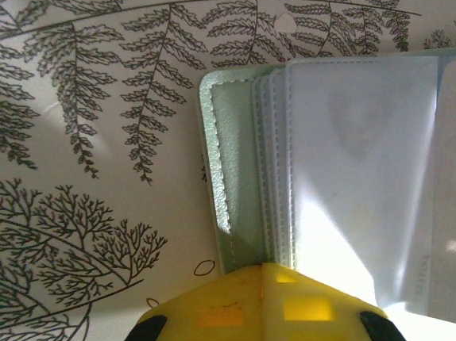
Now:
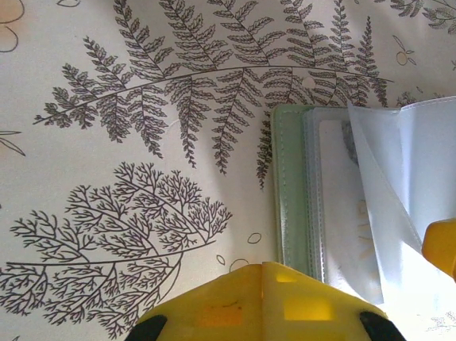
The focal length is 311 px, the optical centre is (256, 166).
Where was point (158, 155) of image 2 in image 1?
[28, 165]
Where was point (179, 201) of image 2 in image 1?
[75, 231]
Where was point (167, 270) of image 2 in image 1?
[67, 331]
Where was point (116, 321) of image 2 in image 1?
out of view
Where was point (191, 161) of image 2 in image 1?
[88, 168]
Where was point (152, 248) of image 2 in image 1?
[37, 306]
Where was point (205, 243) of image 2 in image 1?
[126, 285]
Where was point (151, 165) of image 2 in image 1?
[17, 182]
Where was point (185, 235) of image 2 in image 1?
[92, 278]
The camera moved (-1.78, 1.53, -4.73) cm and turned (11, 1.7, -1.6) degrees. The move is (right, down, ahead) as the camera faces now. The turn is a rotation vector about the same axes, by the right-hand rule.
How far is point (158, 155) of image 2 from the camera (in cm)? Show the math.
Same point in image 1: (28, 165)
Lens distortion: small
Without the rotation = (28, 165) rotated by (-11, -1.7, 1.6) degrees = (9, 219)
Shift in x = 9 − 158 = -149 px
Pixels from centre = 9 − 256 = -247 px
Depth = (focal length × move right − pixels from centre × move ahead) / shift = (311 × (-1.78) − (-247) × (-4.73)) / (-149) = (-553.58 − 1168.31) / (-149) = -1721.89 / (-149) = 11.6 cm
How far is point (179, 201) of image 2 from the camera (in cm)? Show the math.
Same point in image 1: (75, 231)
Lens distortion: small
Without the rotation = (75, 231) rotated by (-11, -1.7, 1.6) degrees = (48, 293)
Shift in x = 48 − 179 = -131 px
Pixels from centre = 48 − 256 = -208 px
Depth = (focal length × move right − pixels from centre × move ahead) / shift = (311 × (-1.78) − (-208) × (-4.73)) / (-131) = (-553.58 − 983.84) / (-131) = -1537.42 / (-131) = 11.7 cm
